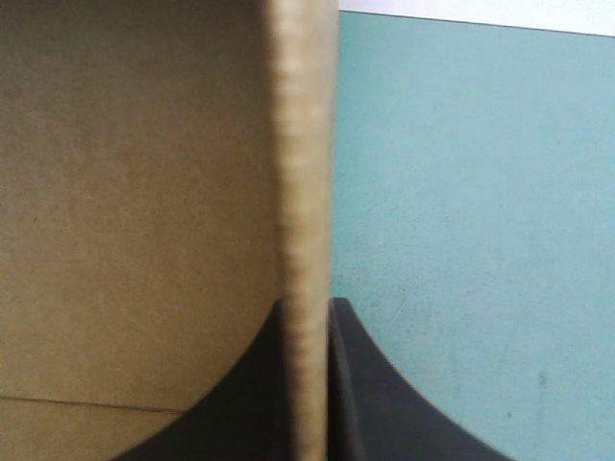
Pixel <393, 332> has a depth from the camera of 38.7 centimeters.
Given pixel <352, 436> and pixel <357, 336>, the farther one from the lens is pixel <357, 336>.
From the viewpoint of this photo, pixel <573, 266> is 39.4 centimeters away.
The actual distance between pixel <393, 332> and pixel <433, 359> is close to 3.6 centimeters.
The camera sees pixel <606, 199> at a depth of 41.6 centimeters.
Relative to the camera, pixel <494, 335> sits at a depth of 37.8 centimeters.
